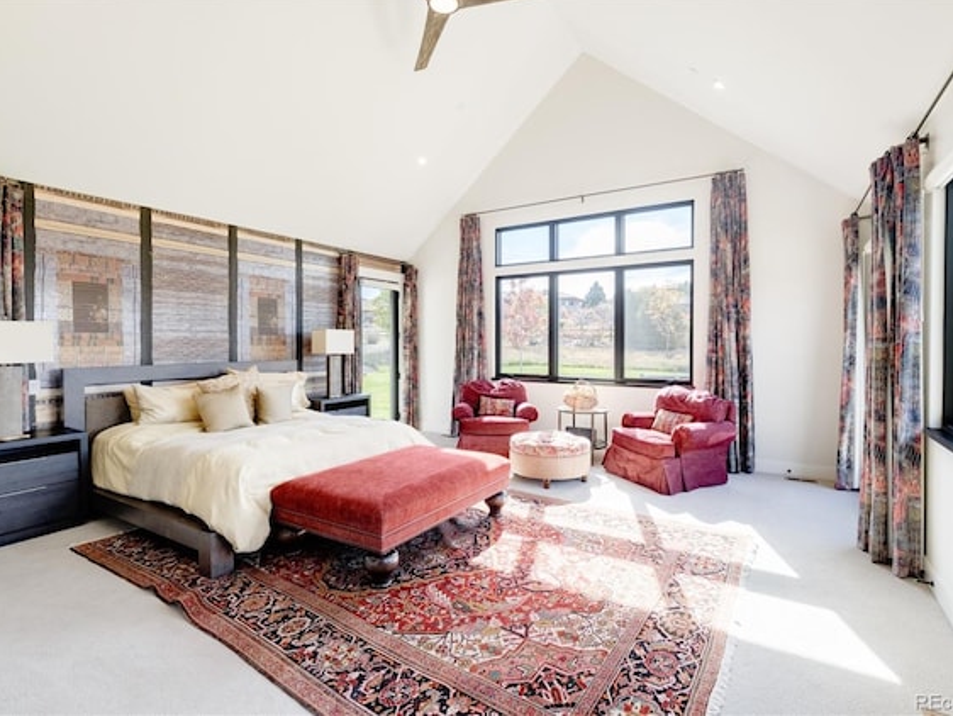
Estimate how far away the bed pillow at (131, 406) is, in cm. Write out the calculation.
Endpoints: (129, 384), (134, 422)
Actual size ≈ 32.8 cm
Size in the image = sqrt((134 - 129)^2 + (422 - 384)^2) = 38 px
Focal length ≈ 470 px
Distance = focal length * actual size / size in the image = 470 * 32.8 / 38 = 405.7 cm
